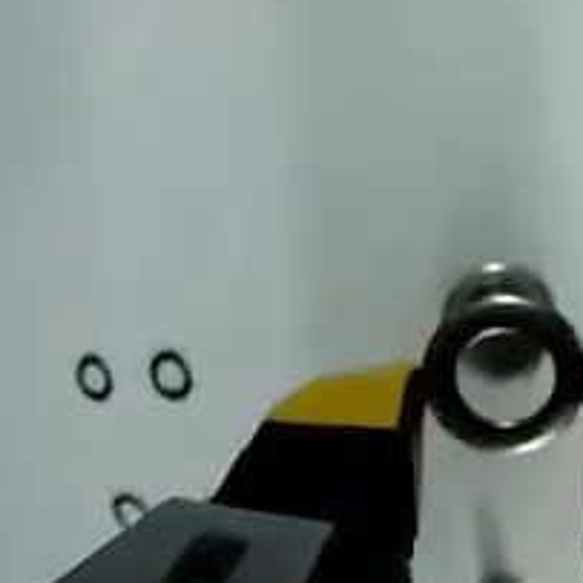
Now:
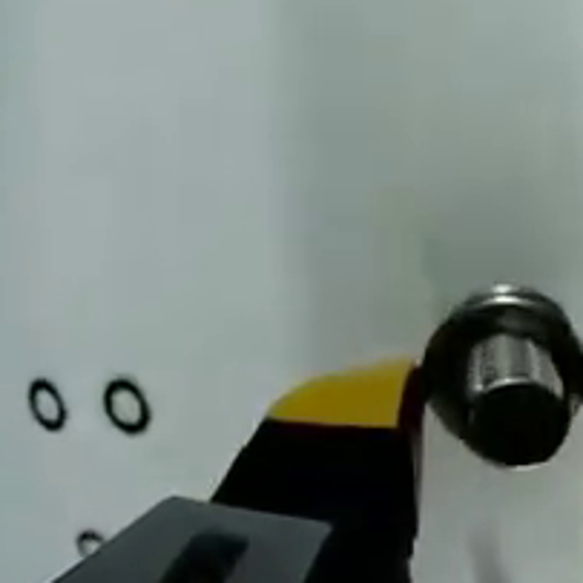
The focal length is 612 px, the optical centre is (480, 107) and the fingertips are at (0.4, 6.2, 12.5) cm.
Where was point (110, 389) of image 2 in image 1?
[156, 360]
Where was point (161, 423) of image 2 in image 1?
[202, 390]
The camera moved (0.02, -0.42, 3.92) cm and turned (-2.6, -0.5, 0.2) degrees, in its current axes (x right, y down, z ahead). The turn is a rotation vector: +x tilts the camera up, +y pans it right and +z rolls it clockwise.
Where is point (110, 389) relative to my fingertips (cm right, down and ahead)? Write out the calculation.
Match in image 1: (156, 360)
Lens distortion: too large to triangulate
Depth ≈ 15.0 cm
Right of the camera ≈ -11.5 cm
Down from the camera ≈ 8.8 cm
From the fingertips = (right, down, depth) - fingertips = (-11.5, 8.8, 15.0) - (0.4, 6.2, 12.5) = (-11.9, 2.6, 2.5) cm
Between the fingers? no
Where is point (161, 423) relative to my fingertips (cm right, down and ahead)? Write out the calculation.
Match in image 1: (202, 390)
Lens distortion: too large to triangulate
Depth ≈ 14.8 cm
Right of the camera ≈ -9.6 cm
Down from the camera ≈ 9.5 cm
From the fingertips = (right, down, depth) - fingertips = (-9.6, 9.5, 14.8) - (0.4, 6.2, 12.5) = (-10.0, 3.3, 2.3) cm
Between the fingers? no
